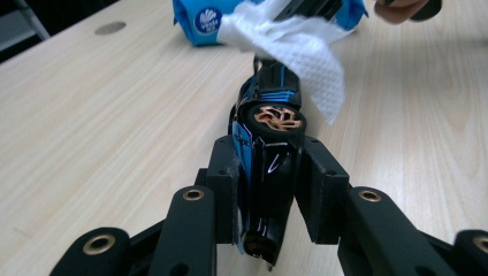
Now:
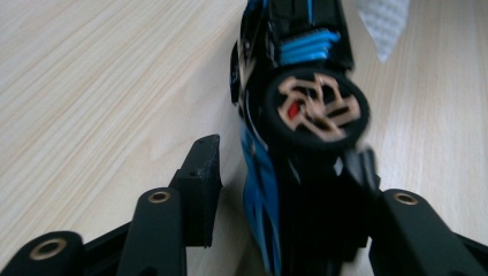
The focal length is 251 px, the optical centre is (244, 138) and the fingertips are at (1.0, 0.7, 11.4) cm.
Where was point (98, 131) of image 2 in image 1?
[131, 172]
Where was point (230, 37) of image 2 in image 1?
[229, 103]
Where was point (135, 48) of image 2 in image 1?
[158, 112]
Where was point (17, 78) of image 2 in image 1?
[72, 134]
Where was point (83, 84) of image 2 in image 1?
[120, 138]
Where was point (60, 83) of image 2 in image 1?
[103, 138]
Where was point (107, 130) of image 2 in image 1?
[138, 171]
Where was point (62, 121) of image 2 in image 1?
[105, 165]
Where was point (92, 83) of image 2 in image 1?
[127, 137]
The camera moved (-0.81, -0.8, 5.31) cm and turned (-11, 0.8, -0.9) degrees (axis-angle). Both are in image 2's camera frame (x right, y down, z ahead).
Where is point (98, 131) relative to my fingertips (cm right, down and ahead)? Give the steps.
Match in image 1: (131, 172)
Lens distortion: small
Corrected for the turn = (131, 172) rotated by (11, -0.8, 0.9) degrees = (127, 122)
Parallax in x = 127 - 98 = 29 px
Pixels from centre = 127 - 244 = -117 px
Depth = (focal length * move right - pixels from centre * move ahead) / parallax = (251 * (-0.81) - (-117) * 5.31) / 29 = (-203.31 - (-621.27)) / 29 = 417.96 / 29 = 14.4 cm
Right of the camera = (x - centre x) * depth / focal length = (98 - 244) * 14.4 / 251 = -8.4 cm
Down from the camera = (y - centre y) * depth / focal length = (131 - 138) * 14.4 / 251 = -0.4 cm
From the fingertips = (right, down, depth) - fingertips = (-8.4, -0.4, 14.4) - (1.0, 0.7, 11.4) = (-9.4, -1.1, 3.0) cm
Between the fingers? no
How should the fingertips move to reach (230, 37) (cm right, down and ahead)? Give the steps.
Match in image 1: (229, 103)
Lens distortion: small
Corrected for the turn = (229, 103) rotated by (11, -0.8, 0.9) degrees = (226, 52)
Parallax in y = 52 - 37 = 15 px
Pixels from centre = 52 - 138 = -86 px
Depth = (focal length * move down - pixels from centre * move ahead) / parallax = (251 * (-0.8) - (-86) * 5.31) / 15 = (-200.8 - (-456.66)) / 15 = 255.86 / 15 = 17.1 cm
Right of the camera = (x - centre x) * depth / focal length = (230 - 244) * 17.1 / 251 = -1.0 cm
Down from the camera = (y - centre y) * depth / focal length = (37 - 138) * 17.1 / 251 = -6.9 cm
From the fingertips = (right, down, depth) - fingertips = (-1.0, -6.9, 17.1) - (1.0, 0.7, 11.4) = (-2.0, -7.6, 5.7) cm
Between the fingers? no
